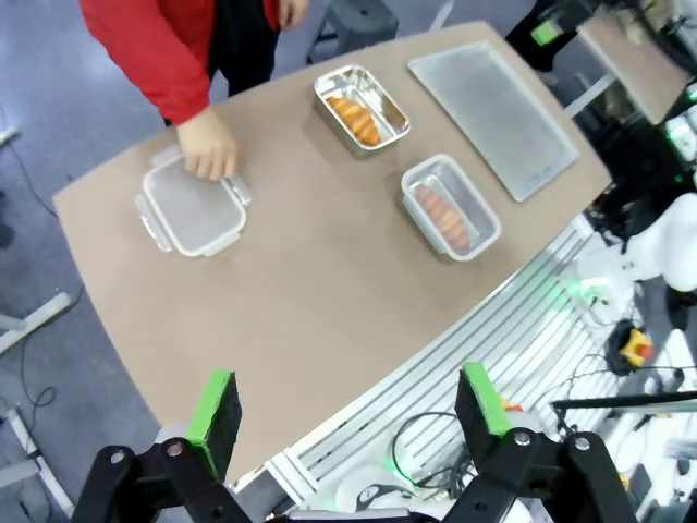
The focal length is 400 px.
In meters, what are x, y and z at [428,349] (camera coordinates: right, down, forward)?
(0.171, 0.174, 0.818)

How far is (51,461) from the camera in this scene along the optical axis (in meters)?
1.156

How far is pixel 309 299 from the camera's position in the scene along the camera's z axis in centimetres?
64.6

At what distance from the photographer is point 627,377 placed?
0.920 m

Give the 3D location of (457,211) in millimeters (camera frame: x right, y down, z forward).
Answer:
(213, -107, 742)

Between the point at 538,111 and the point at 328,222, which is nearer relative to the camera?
the point at 328,222

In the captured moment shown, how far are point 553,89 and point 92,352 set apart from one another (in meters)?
3.104

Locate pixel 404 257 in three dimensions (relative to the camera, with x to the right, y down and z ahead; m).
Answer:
(0.101, -0.017, 0.703)

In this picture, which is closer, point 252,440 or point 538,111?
point 252,440

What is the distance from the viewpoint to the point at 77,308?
133.7 centimetres

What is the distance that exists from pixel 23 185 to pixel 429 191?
71.15 inches

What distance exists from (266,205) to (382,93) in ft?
1.069

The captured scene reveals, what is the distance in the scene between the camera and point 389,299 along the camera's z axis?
67.7 centimetres

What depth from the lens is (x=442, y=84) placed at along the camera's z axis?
2.773 feet

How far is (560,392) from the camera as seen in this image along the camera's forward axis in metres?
0.865

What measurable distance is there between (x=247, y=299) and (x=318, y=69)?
1.674 ft

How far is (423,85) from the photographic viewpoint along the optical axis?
32.69 inches

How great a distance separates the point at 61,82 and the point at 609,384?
267.2 cm

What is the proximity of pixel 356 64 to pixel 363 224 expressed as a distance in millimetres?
390

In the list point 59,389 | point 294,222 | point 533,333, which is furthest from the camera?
point 59,389

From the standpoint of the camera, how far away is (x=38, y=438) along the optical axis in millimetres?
1164

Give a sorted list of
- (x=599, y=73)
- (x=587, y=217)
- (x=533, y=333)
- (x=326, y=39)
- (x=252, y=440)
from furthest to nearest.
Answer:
(x=599, y=73)
(x=587, y=217)
(x=326, y=39)
(x=533, y=333)
(x=252, y=440)
